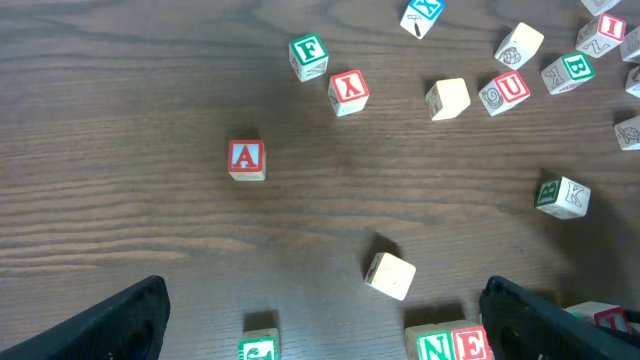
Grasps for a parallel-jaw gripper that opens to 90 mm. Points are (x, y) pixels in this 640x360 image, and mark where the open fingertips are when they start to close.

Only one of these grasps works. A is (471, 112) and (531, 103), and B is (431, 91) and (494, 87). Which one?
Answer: A

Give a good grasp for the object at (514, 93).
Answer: [[499, 74], [512, 122]]

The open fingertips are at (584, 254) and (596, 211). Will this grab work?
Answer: No

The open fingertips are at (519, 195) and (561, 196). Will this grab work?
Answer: No

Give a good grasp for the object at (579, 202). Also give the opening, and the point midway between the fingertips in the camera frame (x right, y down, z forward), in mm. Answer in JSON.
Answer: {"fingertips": [[525, 179], [583, 221]], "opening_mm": 70, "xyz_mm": [235, 21, 325]}

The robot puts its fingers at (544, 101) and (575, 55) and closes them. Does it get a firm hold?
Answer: Yes

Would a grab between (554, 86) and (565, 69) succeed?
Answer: No

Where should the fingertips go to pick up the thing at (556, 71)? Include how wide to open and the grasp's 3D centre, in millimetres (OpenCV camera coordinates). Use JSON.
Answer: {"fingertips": [[534, 67], [576, 98]], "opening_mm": 56, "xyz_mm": [261, -109, 359]}

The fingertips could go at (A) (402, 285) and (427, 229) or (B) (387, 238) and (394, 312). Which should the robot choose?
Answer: B

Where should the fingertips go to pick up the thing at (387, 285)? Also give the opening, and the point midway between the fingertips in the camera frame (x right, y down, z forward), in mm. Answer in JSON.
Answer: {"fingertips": [[358, 261], [411, 287]], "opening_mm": 54, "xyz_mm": [57, 86, 294]}

